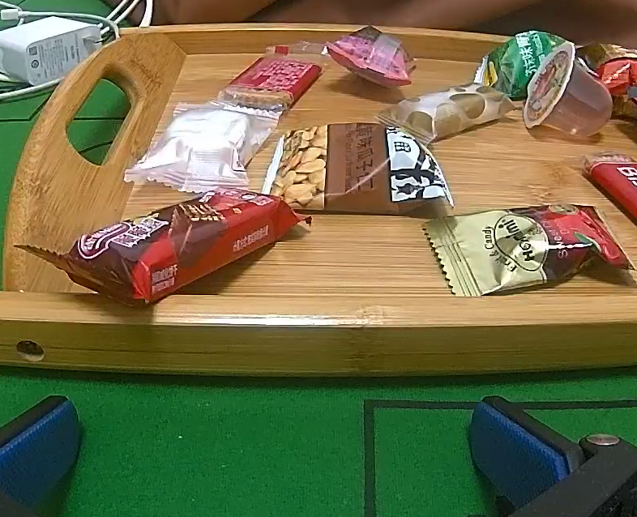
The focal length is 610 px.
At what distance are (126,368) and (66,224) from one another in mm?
58

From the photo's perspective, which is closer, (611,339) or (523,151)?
(611,339)

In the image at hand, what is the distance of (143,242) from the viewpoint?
152 mm

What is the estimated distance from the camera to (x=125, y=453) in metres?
0.148

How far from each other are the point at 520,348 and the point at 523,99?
7.77 inches

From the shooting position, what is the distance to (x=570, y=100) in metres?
0.269

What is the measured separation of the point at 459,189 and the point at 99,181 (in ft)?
0.460

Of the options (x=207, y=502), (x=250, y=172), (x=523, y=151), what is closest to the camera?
(x=207, y=502)

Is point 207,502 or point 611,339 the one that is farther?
point 611,339

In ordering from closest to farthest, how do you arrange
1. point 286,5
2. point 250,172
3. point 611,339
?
1. point 611,339
2. point 250,172
3. point 286,5

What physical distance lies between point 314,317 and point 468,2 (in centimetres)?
28.5

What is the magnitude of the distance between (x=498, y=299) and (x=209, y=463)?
0.290 ft

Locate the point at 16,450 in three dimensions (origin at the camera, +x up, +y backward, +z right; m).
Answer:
(-0.039, -0.106, -0.060)

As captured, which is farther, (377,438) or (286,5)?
(286,5)

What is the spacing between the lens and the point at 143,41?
0.311m

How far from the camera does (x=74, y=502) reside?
13.5 centimetres

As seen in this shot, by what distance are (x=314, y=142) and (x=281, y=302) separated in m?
0.102

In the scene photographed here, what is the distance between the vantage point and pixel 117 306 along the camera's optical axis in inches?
5.97

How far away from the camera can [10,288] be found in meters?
0.160

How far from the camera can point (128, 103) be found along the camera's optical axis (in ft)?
1.014

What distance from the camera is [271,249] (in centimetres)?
20.1

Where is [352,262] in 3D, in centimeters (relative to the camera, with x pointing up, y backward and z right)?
(-0.1, -19.9, 1.1)

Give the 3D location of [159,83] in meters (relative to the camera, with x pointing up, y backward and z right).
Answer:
(0.092, -0.299, -0.082)
